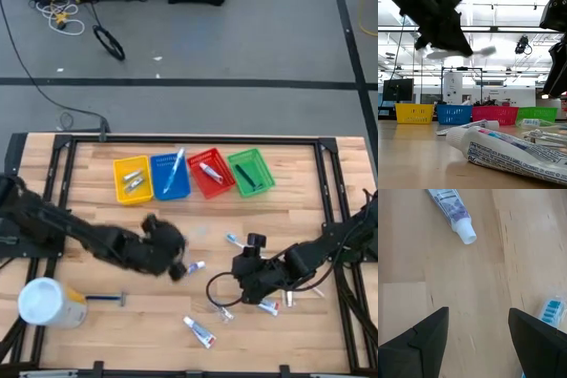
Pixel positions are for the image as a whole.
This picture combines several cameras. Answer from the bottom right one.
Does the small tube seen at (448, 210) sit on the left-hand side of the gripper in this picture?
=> yes
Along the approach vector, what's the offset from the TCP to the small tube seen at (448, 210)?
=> Roughly 0.101 m.
